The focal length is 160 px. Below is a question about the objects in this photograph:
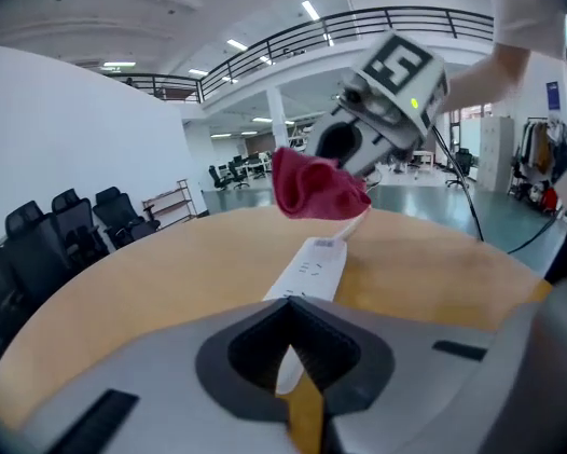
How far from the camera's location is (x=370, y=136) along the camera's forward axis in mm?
153

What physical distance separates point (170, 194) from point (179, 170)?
1.564 feet

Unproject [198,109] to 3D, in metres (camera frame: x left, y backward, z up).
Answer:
(2.690, -4.076, 3.655)

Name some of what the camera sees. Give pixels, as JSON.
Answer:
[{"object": "cloth", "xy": [315, 188]}, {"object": "strip", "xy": [310, 263]}]

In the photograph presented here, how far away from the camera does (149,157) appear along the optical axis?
1993 millimetres

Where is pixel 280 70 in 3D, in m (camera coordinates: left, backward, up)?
(0.078, -2.648, 3.364)

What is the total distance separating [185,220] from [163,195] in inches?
23.17

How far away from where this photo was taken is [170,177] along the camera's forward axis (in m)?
2.360

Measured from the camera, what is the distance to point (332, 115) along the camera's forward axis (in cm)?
17.0

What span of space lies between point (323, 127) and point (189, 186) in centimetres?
312.8

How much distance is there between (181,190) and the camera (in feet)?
8.225

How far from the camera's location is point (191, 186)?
272.2 centimetres

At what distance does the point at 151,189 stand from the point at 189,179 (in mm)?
728

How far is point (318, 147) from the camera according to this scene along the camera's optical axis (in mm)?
187

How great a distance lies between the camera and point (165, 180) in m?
2.283
